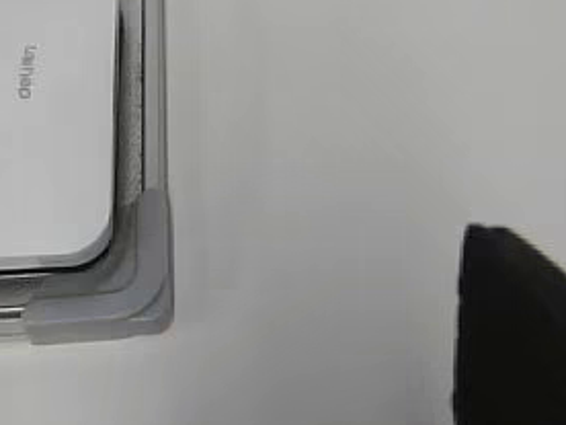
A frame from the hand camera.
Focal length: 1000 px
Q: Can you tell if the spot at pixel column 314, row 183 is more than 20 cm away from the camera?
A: Yes.
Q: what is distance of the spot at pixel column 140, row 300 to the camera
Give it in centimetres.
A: 32.6 cm.
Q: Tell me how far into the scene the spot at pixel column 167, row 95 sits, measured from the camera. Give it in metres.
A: 0.380 m.
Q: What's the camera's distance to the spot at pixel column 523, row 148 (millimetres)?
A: 367 mm.
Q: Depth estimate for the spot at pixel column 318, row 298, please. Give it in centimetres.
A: 33.8 cm.
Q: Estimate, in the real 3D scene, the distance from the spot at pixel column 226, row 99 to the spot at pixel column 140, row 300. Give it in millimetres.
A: 91 mm.
